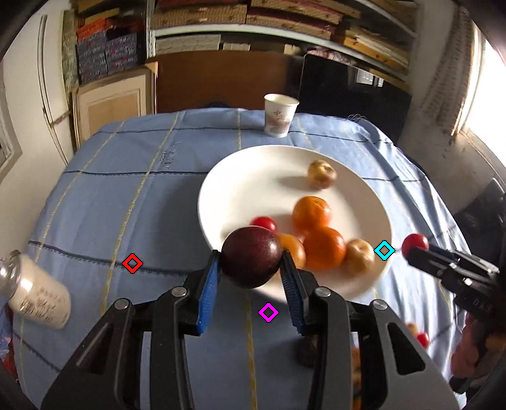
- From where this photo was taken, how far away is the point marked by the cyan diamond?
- 19.5 centimetres
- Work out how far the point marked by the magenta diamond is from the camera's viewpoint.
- 17.2 centimetres
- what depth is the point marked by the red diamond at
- 18.7 centimetres
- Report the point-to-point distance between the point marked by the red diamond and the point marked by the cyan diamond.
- 30.0 centimetres
